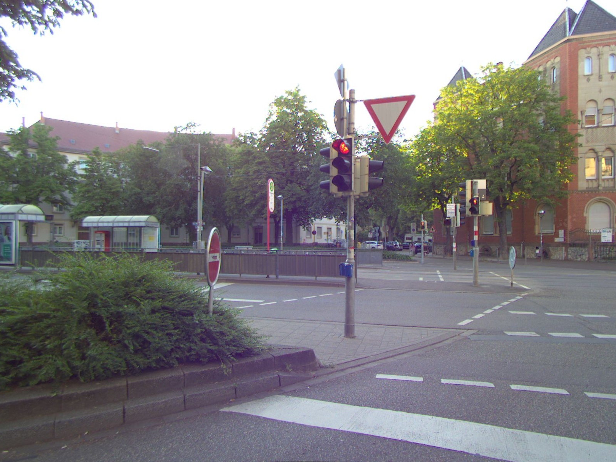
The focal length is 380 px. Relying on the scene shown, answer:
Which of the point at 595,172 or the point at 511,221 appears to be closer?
the point at 595,172

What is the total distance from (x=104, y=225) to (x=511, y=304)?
26.9 metres

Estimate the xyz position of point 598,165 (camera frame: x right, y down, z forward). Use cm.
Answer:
(2252, -486, 2947)

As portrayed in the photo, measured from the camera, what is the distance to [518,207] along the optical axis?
3466 centimetres

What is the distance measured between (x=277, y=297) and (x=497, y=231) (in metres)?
28.3

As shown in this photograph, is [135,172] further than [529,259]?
Yes

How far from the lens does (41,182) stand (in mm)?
43766

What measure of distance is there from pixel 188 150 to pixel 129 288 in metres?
37.5

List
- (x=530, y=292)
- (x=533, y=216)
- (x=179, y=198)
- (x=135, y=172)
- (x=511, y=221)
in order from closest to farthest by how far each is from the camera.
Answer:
(x=530, y=292)
(x=533, y=216)
(x=511, y=221)
(x=179, y=198)
(x=135, y=172)

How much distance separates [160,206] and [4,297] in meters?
36.1

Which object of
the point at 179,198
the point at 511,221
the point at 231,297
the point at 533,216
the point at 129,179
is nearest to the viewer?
the point at 231,297

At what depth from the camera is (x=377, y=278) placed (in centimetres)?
1353

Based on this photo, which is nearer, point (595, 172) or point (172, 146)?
point (595, 172)

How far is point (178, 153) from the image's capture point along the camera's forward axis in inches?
1563

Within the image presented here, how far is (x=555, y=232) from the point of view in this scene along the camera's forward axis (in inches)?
1206

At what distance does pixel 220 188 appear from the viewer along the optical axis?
143 ft

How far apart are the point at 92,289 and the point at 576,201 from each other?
34750 millimetres

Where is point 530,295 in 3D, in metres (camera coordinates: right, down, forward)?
(5.91, 1.65, 10.05)

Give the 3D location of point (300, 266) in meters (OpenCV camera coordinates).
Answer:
(-0.27, 1.17, 13.12)

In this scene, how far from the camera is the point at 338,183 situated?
613cm

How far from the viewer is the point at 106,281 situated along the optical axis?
3.91 m

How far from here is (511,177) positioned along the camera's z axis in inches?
1168

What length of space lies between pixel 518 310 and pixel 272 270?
310 inches
